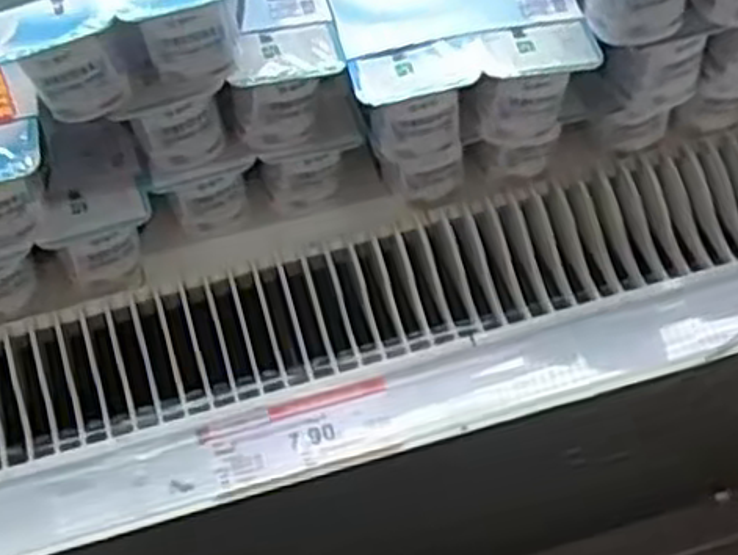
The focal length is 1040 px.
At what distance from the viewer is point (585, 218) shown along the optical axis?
2.051 ft

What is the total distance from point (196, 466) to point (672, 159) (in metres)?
0.33

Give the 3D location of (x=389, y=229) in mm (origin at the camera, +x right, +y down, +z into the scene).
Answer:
(12, -28, 607)

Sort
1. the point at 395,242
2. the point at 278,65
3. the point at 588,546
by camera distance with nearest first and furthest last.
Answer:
the point at 278,65, the point at 395,242, the point at 588,546

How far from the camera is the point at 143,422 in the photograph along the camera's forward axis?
0.56 metres

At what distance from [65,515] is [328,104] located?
24.8 cm

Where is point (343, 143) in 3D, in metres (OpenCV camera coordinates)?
(-0.014, -0.074, 0.571)

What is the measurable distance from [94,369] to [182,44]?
19.7 cm

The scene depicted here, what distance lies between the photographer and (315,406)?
56.7 cm

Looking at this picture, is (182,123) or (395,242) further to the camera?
(395,242)

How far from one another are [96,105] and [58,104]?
0.71 inches

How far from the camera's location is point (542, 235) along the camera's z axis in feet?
2.04

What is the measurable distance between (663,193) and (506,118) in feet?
0.46

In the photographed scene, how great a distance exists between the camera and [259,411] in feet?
1.85

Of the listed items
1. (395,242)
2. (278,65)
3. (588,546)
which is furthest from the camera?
(588,546)

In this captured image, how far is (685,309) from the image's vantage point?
597mm

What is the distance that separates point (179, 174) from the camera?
0.55 meters

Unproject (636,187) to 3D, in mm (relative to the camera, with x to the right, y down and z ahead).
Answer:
(160, -55, 634)

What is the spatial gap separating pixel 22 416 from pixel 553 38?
1.134 feet

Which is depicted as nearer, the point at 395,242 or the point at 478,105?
the point at 478,105

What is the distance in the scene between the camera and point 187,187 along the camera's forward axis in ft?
1.83

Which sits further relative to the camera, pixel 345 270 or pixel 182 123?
pixel 345 270

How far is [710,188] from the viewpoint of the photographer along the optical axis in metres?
0.64
